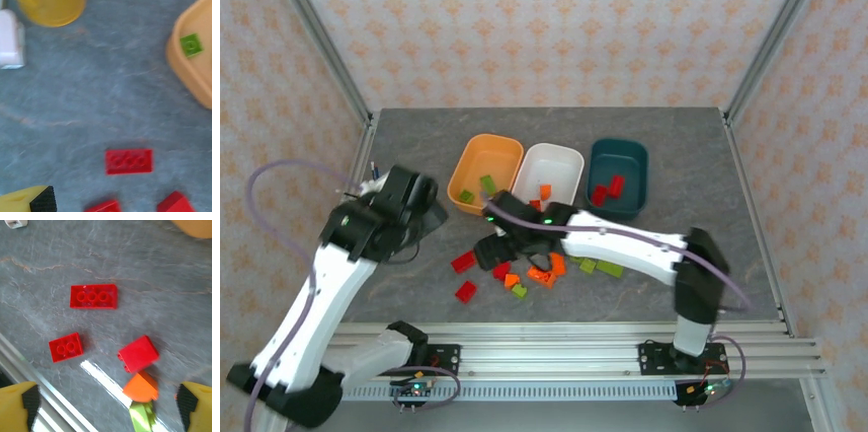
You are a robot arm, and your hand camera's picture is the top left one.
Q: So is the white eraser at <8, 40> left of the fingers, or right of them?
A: The white eraser at <8, 40>? left.
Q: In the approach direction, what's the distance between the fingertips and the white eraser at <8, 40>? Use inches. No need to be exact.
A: About 9 in along the axis.
